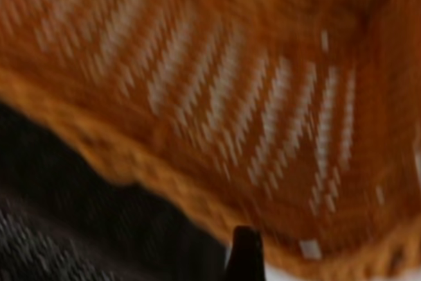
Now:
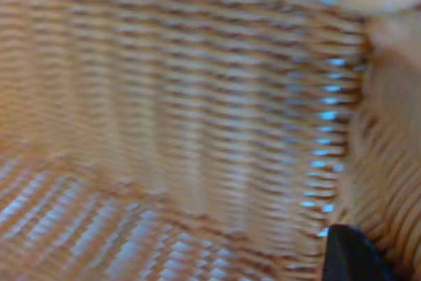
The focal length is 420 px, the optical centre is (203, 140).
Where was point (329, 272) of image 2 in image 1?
on the gripper
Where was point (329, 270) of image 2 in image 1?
on the gripper
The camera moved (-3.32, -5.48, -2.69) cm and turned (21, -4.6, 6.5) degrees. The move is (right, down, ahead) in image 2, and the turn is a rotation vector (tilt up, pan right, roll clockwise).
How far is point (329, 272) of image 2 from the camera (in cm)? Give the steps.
Same point in image 1: it moves with the camera, so can't triangulate
Depth ≈ 11.8 cm
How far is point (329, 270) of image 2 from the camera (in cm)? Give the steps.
Same point in image 1: it moves with the camera, so can't triangulate
Depth ≈ 11.8 cm
